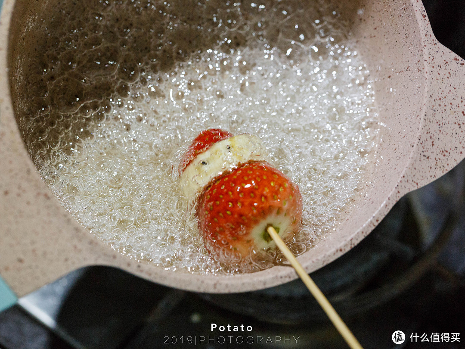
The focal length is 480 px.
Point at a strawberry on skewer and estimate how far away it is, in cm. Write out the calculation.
Pixel: (238, 195)
Edges: (199, 133), (271, 248)
Size in the image = sqrt((271 - 199)^2 + (248 - 133)^2) = 136 px
True size: about 4.7 cm
Depth = focal length * true size / size in the image = 480 * 4.7 / 136 = 16.6 cm
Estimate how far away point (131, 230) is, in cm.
18.0
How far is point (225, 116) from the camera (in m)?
0.210
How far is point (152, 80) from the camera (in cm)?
21.1
